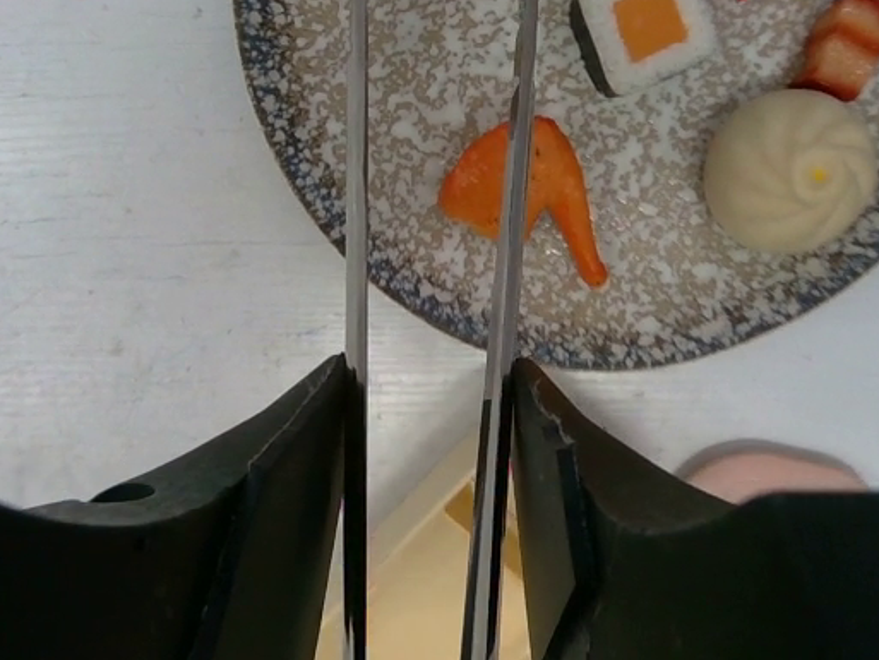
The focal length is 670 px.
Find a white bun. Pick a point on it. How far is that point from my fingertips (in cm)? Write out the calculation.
Where the fingertips would meet: at (431, 374), depth ≈ 14.9 cm
White bun: at (792, 162), depth ≈ 22.5 cm
Ahead = object depth - fingertip depth = 22.5 - 14.9 = 7.6 cm
Right of the fingertips ≈ 11.9 cm
Down from the fingertips ≈ -6.3 cm
Total distance = √(ahead² + right² + down²) = √(7.6² + 11.9² + (-6.3)²) = 15.5 cm
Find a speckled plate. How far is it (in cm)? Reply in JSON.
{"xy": [686, 297], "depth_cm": 26.5}
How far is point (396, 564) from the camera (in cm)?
29.8
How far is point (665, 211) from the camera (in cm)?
26.0
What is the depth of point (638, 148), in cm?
25.5
